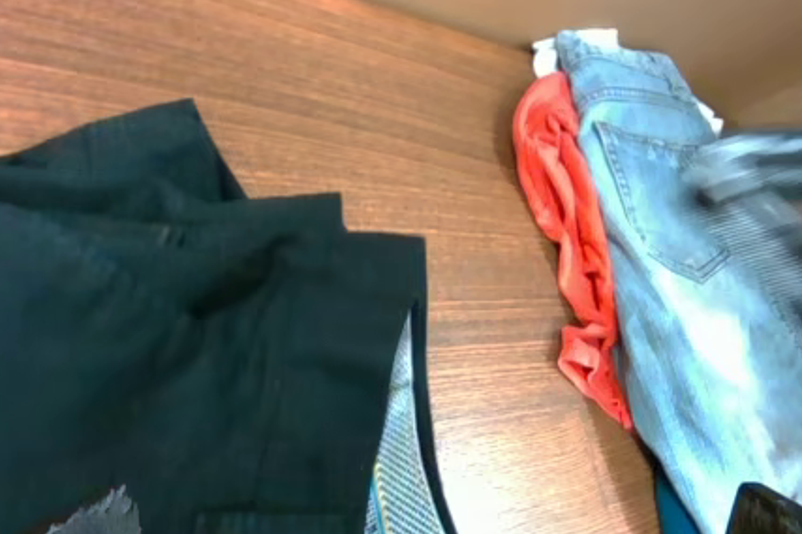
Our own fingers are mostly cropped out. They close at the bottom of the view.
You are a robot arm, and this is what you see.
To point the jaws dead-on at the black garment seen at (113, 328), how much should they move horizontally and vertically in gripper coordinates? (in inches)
left: 4.6 in / down: 1.4 in
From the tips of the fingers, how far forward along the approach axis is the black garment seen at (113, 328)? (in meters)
approx. 0.123 m
